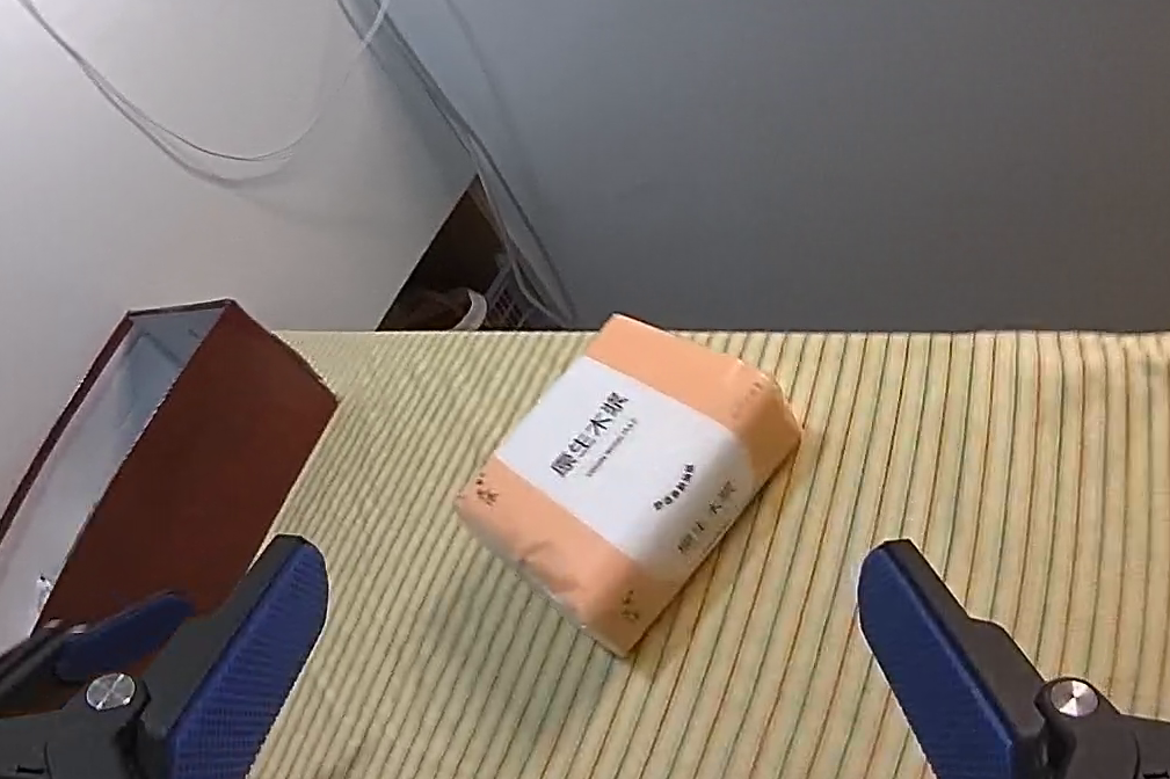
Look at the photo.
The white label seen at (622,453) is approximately 5.4 cm in width.
